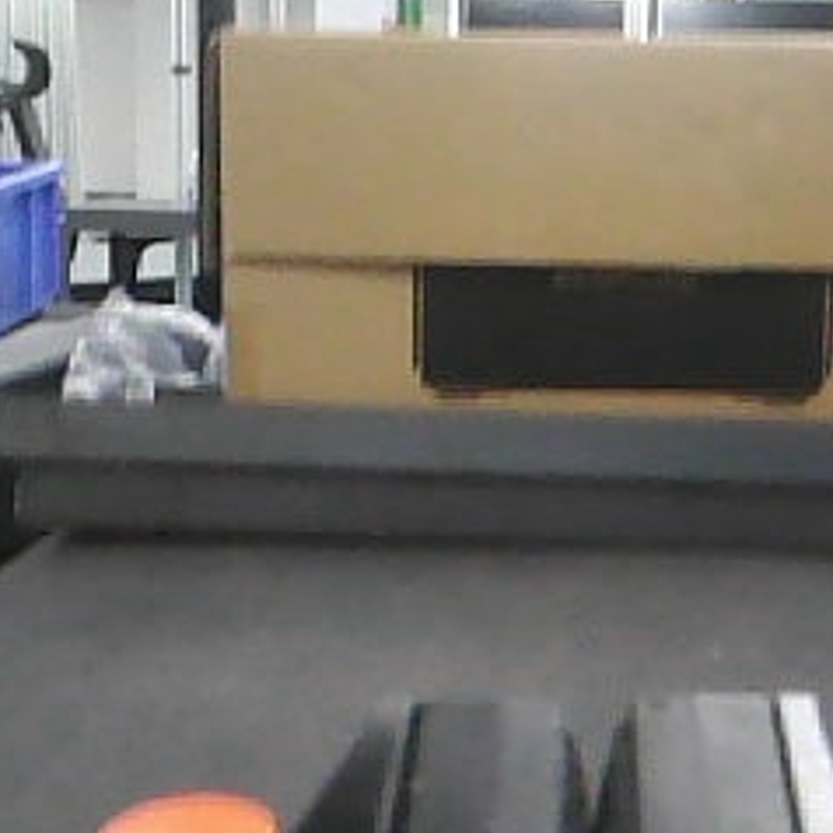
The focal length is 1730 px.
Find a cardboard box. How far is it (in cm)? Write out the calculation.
Position in the image: (488, 204)
Endpoints: (613, 412), (627, 45)
Size in pixels = √((627 - 613)² + (412 - 45)²) = 367 px
Actual size ≈ 20.8 cm
Depth = focal length × actual size / size in pixels = 1730 × 20.8 / 367 = 98.0 cm
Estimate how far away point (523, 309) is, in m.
0.986
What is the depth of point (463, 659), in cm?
79.4
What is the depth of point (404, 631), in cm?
83.5
